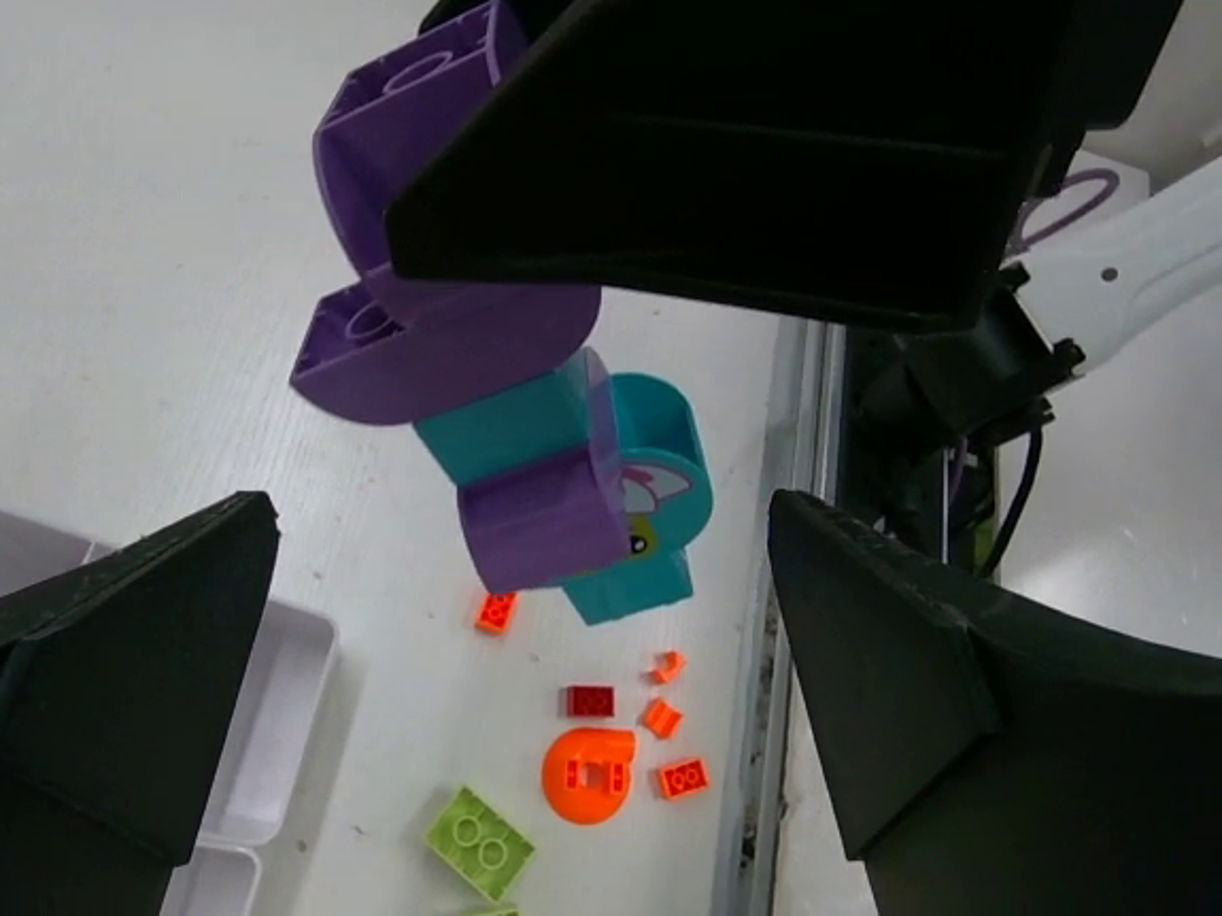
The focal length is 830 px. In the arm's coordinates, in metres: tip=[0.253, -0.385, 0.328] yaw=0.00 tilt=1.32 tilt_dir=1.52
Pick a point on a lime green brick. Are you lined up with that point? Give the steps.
Lime green brick: at (472, 840)
Spot straight below the gripper: (499, 541)
Error right in the picture ≈ 0.026 m, ignoring height (the point only appears left of the landing spot because of the viewpoint)
Error up in the picture ≈ -0.066 m
Picture right, in the arm's axes = (cos(yaw), sin(yaw)) = (cos(0.00), sin(0.00)) = (1.000, 0.000)
Picture up, in the arm's axes = (-sin(yaw), cos(yaw)) = (0.000, 1.000)
Move = error right × picture right + error up × picture up = 0.026 × (1.000, 0.000) + (-0.066) × (0.000, 1.000) = (0.026, -0.066) m
New position = tip + move = (0.253, -0.385) + (0.026, -0.066) = (0.279, -0.451) m
Length of the move = √(0.026² + (-0.066)²) = 0.071 m
Lined up (within 0.02 m)? 0.071 ≥ 0.02, so no
